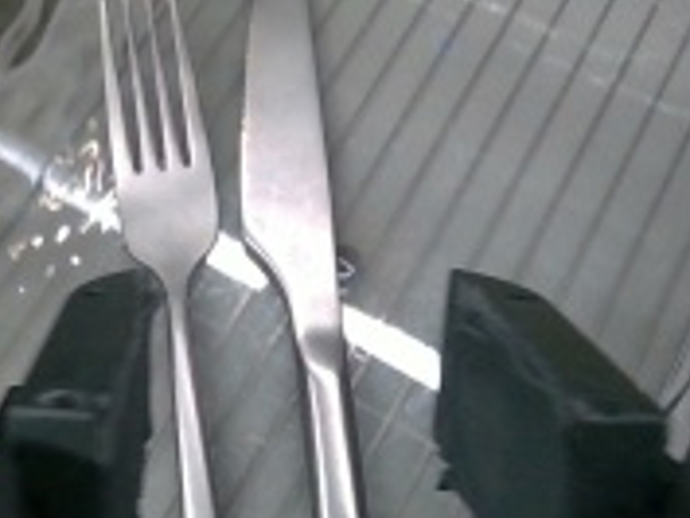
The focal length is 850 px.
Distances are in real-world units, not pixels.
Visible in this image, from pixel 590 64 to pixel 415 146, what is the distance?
0.049m

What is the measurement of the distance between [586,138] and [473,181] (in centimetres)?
3.0

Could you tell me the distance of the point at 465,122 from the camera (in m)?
0.213

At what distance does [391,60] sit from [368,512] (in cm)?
11.0

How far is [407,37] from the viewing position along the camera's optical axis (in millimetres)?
220

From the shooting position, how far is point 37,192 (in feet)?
0.640

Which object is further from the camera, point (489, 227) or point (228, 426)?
point (489, 227)

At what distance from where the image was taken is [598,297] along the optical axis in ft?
0.659

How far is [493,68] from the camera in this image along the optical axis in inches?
8.63

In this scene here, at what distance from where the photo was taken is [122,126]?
0.667 ft

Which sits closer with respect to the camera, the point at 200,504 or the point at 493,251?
the point at 200,504

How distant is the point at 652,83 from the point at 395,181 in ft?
0.224

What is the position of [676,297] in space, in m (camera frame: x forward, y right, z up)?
(0.202, 0.073, -0.009)

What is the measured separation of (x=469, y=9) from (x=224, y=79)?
0.215 ft

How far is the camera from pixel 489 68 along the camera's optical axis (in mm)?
219

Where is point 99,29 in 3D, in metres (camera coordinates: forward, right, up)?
(0.194, -0.058, 0.054)

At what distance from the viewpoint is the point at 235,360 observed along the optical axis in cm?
18.8

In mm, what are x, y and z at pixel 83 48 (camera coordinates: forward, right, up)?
(192, -61, 50)

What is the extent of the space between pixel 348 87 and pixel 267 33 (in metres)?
0.025

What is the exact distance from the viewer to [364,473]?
0.183 meters
